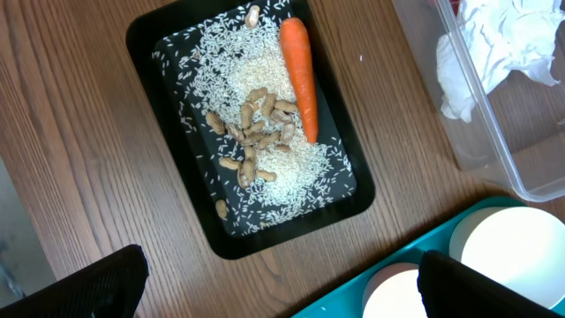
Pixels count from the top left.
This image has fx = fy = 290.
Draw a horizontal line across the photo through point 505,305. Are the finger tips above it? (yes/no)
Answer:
yes
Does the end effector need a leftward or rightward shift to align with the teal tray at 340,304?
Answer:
right
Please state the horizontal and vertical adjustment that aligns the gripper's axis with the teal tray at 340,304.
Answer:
right 0.070 m and down 0.240 m
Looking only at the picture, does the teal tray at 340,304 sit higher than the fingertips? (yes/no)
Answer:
no
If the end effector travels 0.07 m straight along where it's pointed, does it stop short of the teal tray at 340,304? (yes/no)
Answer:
yes
